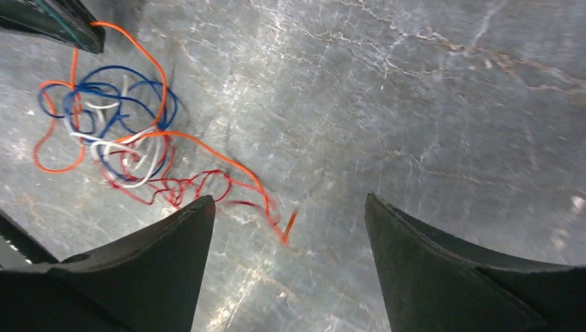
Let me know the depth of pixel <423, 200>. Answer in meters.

0.175 meters

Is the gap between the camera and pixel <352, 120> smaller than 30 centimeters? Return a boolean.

true

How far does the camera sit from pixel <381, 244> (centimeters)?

12.5 centimeters

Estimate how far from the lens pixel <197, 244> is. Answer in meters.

0.121 meters

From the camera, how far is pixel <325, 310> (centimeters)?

21.7 centimeters

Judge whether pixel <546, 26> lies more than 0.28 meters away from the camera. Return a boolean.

false

